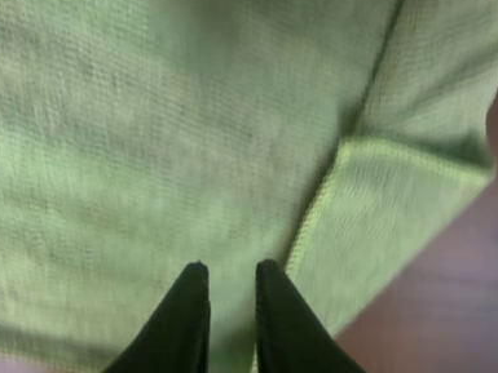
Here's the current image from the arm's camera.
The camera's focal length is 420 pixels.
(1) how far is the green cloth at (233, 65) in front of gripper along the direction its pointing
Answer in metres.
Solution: 0.088
